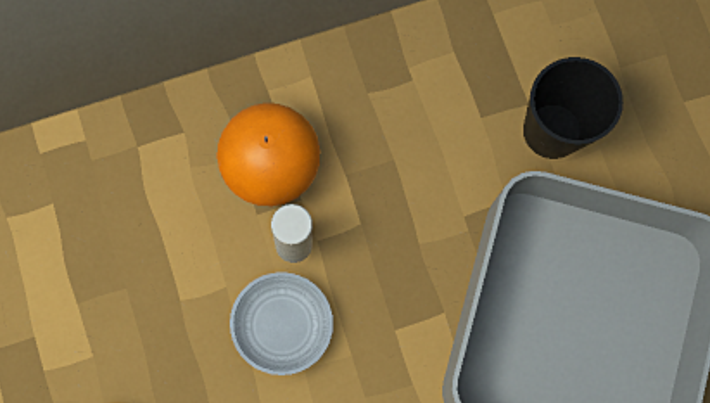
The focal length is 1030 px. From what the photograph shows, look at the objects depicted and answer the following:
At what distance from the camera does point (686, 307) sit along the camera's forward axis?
0.838 meters

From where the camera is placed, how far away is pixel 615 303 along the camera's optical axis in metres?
0.836

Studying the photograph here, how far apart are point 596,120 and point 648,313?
0.157 metres

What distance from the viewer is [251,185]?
0.787 meters

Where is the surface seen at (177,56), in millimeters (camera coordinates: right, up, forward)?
(-289, 237, 1658)

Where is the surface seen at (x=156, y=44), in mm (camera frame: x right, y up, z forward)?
(-310, 246, 1586)

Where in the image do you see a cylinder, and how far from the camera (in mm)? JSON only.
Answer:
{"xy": [292, 232], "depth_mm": 758}

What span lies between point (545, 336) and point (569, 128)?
17.1 centimetres

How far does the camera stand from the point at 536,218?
84.9cm

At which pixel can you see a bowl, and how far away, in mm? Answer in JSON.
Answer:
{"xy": [280, 324], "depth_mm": 821}

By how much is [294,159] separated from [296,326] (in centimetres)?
13.6

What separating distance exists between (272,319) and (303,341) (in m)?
0.031

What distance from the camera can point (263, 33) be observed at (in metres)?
1.691

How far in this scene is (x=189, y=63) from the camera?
1.702 m

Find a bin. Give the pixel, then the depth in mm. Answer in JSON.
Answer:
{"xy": [589, 324], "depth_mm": 832}

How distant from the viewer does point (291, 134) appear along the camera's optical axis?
0.786m

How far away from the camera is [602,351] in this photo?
827 millimetres
